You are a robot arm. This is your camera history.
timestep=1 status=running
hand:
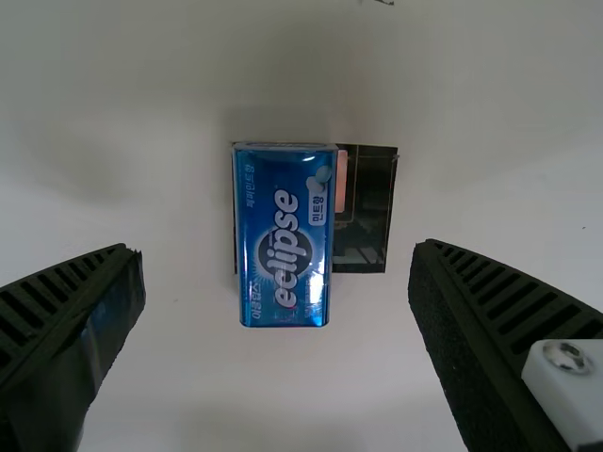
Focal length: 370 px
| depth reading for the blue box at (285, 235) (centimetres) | 14.1 |
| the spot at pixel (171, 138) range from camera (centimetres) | 15.0 |
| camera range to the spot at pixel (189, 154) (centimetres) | 15.3 |
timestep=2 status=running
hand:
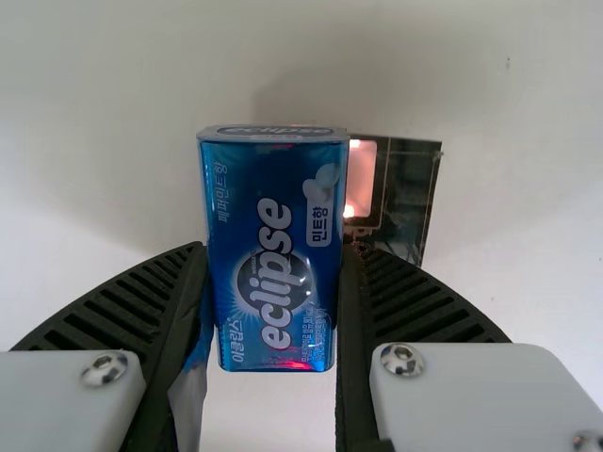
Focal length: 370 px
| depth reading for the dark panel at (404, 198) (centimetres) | 12.5 |
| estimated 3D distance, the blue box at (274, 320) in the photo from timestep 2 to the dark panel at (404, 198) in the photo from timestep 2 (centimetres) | 5.9 |
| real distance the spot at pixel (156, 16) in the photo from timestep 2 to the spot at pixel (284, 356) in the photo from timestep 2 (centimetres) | 11.1 |
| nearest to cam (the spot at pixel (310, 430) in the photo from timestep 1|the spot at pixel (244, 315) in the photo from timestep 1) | spot at pixel (244, 315) in the photo from timestep 1 |
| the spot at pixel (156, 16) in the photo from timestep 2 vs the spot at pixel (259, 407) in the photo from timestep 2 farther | spot at pixel (259, 407) in the photo from timestep 2 |
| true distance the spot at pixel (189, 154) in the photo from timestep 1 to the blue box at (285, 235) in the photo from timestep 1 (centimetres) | 5.3 |
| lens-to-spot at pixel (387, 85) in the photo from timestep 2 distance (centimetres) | 11.3 |
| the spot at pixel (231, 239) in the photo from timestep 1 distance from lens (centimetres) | 16.6 |
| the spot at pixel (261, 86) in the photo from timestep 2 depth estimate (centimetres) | 11.4 |
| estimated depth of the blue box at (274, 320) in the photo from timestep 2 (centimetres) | 11.1 |
